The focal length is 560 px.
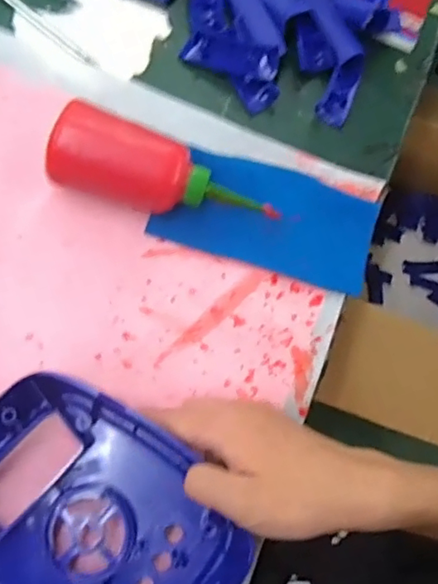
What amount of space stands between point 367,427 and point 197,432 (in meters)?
0.700

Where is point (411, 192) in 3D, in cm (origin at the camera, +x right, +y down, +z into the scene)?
(41.4, -21.6, 121.2)

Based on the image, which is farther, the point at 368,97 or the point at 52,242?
the point at 368,97

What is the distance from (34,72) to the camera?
1.498 ft

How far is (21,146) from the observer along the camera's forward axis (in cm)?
44.1

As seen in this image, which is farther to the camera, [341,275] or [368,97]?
[368,97]

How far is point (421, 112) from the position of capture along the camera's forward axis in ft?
3.417

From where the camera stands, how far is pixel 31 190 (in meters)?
0.435

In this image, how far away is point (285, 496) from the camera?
1.005 ft

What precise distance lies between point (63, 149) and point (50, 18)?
6.73 inches

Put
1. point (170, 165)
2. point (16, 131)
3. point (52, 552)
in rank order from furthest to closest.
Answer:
point (16, 131)
point (170, 165)
point (52, 552)

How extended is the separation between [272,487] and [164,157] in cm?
23.0

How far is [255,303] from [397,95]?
0.230 m

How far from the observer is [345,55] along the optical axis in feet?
1.561

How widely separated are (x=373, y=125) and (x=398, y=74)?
60mm

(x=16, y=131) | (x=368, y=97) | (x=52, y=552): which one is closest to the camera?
(x=52, y=552)

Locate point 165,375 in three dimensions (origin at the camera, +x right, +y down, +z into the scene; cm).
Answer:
(-3.9, 6.0, 40.9)

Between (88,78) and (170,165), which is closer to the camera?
(170,165)

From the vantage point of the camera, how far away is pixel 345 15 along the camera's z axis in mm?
479

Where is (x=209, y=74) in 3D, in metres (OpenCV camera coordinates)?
(-0.008, -0.189, 0.481)

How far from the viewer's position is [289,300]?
43.3 cm

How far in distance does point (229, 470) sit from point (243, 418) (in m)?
0.030

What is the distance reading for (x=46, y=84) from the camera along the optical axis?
455mm
